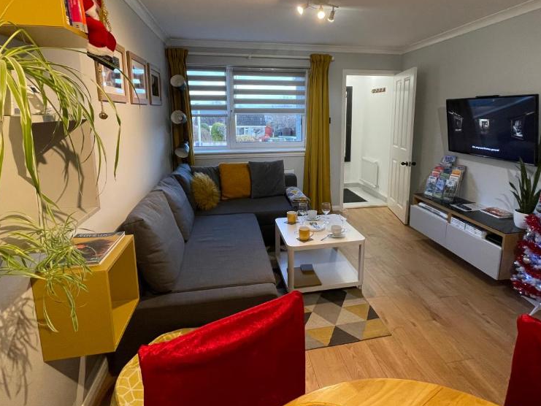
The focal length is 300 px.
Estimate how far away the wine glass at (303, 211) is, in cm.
294.9
